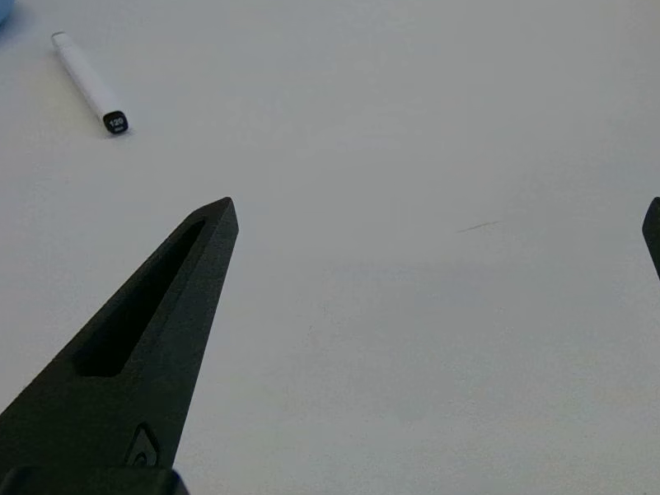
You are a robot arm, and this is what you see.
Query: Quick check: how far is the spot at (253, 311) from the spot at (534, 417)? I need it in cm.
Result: 14.7 cm.
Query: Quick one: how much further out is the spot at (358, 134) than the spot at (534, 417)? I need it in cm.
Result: 14.0 cm.
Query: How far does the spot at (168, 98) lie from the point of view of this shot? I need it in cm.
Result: 41.5 cm.
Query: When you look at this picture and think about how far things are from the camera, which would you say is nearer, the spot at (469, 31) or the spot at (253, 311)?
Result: The spot at (253, 311).
